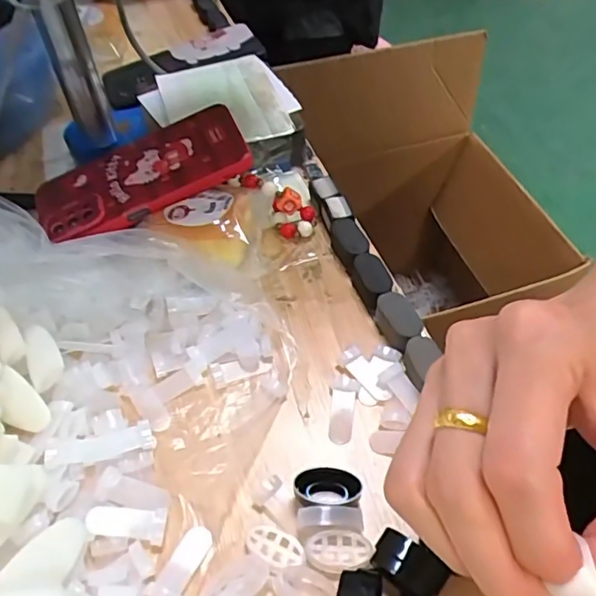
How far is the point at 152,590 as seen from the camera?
0.258 meters

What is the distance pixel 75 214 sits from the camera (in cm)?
39.7

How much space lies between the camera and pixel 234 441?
0.309m

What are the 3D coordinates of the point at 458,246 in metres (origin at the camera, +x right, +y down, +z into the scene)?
(0.276, -0.088, 0.935)

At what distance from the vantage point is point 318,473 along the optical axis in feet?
0.923

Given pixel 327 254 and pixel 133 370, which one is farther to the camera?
pixel 327 254

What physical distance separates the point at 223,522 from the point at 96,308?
0.155 metres

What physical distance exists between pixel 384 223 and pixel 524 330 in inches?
37.10

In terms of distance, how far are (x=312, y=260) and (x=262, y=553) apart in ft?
0.667

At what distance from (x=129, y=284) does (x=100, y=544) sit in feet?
0.479

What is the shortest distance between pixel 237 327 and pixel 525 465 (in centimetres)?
23.0

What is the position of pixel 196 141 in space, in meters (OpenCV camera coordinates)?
(-0.075, -0.116, 0.403)

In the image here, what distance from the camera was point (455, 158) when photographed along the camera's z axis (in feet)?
3.363

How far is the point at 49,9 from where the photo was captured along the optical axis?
37.0 centimetres

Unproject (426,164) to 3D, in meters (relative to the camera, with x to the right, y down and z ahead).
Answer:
(0.238, -0.248, 1.005)

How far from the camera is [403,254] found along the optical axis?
3.835 ft

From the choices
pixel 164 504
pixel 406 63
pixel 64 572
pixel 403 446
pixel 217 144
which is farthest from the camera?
pixel 406 63

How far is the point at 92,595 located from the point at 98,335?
152 millimetres

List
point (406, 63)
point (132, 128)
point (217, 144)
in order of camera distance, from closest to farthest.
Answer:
point (217, 144) < point (132, 128) < point (406, 63)

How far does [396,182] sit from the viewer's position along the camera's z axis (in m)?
1.005

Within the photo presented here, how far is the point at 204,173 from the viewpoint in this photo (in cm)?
38.6

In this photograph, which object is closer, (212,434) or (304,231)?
(212,434)

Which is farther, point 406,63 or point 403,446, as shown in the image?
point 406,63
